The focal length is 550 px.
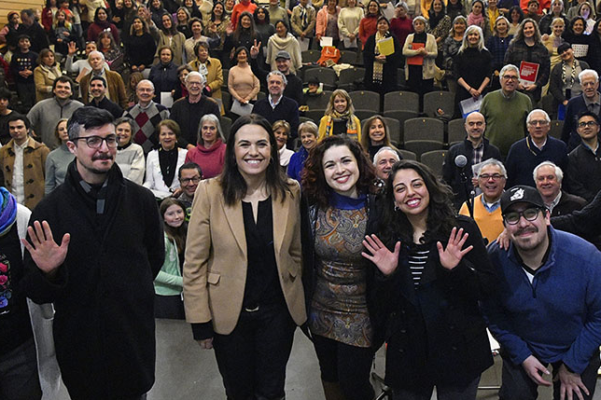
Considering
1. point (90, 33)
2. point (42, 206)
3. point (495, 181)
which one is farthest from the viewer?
point (90, 33)

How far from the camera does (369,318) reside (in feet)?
7.20

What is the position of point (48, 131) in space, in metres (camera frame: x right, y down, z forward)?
(-2.36, -0.66, 5.50)

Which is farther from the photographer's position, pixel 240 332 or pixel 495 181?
pixel 495 181

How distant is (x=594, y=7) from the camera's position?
7791 millimetres

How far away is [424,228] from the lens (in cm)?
206

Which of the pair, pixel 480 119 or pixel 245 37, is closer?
pixel 480 119

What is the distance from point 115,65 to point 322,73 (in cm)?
303

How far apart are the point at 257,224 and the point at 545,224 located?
1139mm

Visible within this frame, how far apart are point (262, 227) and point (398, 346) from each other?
71cm

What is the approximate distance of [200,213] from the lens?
223 centimetres

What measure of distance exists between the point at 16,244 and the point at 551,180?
8.75 ft

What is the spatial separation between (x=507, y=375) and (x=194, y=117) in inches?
154

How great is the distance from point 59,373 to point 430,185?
5.48 ft

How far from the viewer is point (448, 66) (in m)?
6.15

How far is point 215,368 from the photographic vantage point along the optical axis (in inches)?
138

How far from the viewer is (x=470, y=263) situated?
2.00 meters

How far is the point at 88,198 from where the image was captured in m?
2.10

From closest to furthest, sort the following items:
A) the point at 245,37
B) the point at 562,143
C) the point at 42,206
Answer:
1. the point at 42,206
2. the point at 562,143
3. the point at 245,37

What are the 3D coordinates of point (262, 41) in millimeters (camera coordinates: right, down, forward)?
(-477, -2125, 7303)

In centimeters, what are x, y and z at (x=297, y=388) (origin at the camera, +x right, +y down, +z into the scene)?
(0, 108, 324)

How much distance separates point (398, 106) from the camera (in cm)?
634
